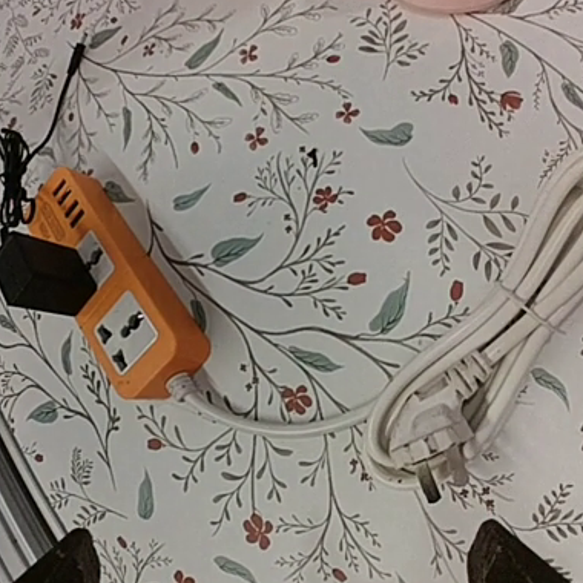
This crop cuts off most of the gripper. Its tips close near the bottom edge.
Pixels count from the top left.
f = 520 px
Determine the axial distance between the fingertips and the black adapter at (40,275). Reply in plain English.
Approx. 6.5in.
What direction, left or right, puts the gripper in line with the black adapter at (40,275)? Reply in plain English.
Left, no doubt.
